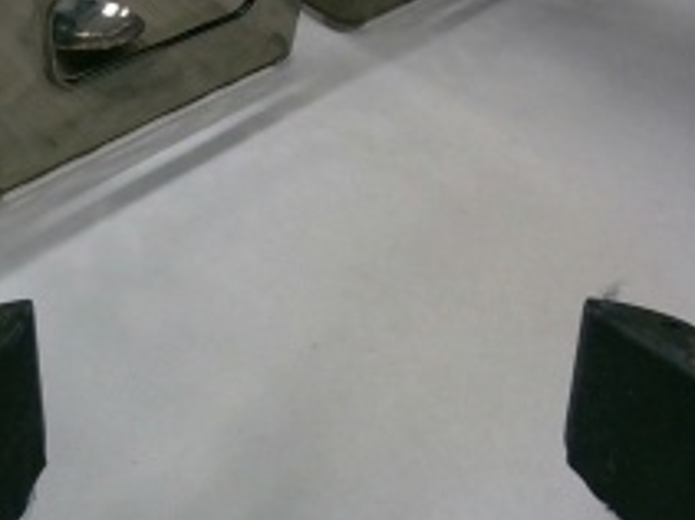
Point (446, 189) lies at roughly 258 mm from the camera.
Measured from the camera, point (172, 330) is 191 mm away.
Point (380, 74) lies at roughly 298 mm from the camera.
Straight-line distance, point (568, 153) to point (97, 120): 177 mm.
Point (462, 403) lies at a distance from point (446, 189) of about 88 mm.
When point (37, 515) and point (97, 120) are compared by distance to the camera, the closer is point (37, 515).
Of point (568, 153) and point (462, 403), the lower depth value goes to point (462, 403).
